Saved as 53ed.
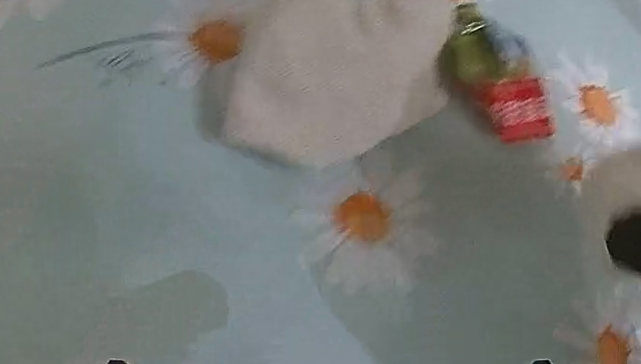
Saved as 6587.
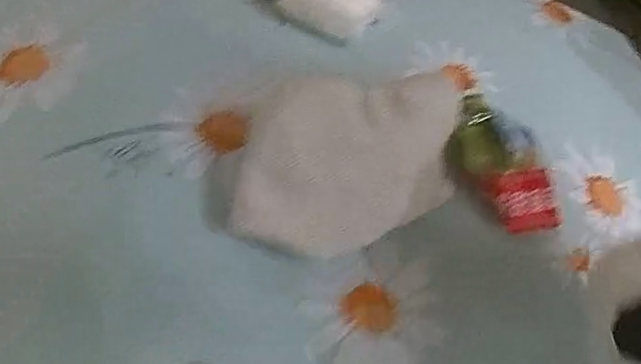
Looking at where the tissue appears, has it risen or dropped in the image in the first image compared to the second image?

Risen.

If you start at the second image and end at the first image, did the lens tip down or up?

Down.

